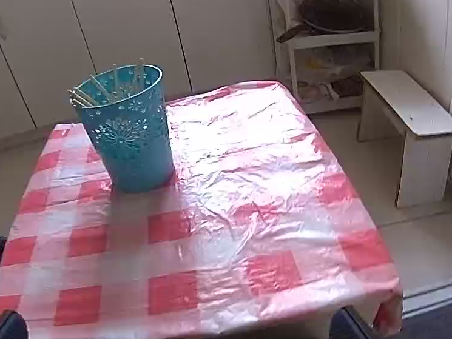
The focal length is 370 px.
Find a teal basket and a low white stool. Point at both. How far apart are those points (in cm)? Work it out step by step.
Teal basket: pixel (126, 130), depth ≈ 47.7 cm
Low white stool: pixel (396, 105), depth ≈ 88.2 cm
Offset in the image plane ≈ 70.1 cm
Depth offset = 88.2 - 47.7 = 40.5 cm
Straight-line distance = √(offset in the image plane² + depth offset²) = √(70.1² + 40.5²) = 81.0 cm
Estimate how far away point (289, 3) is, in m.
1.076
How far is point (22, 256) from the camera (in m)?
0.500
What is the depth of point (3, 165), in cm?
163.2
